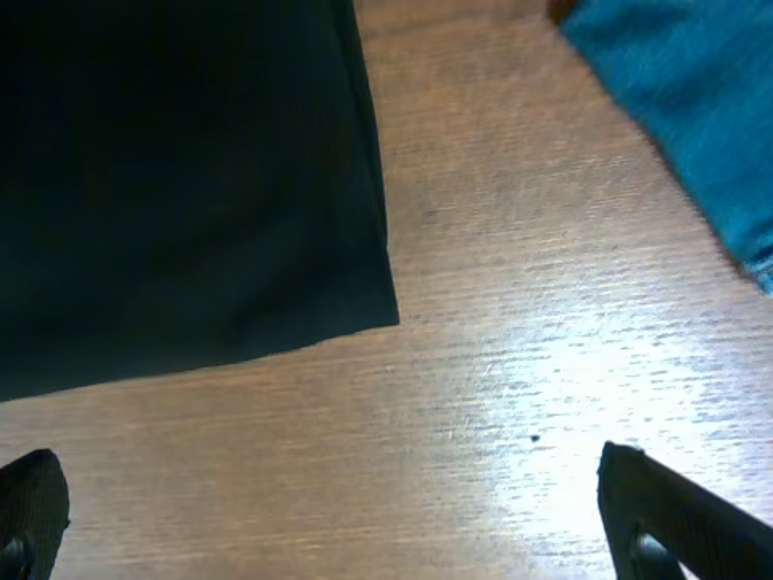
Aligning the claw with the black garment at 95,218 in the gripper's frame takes 7 centimetres to the left and 2 centimetres up.
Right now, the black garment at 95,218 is 12 centimetres from the gripper tips.
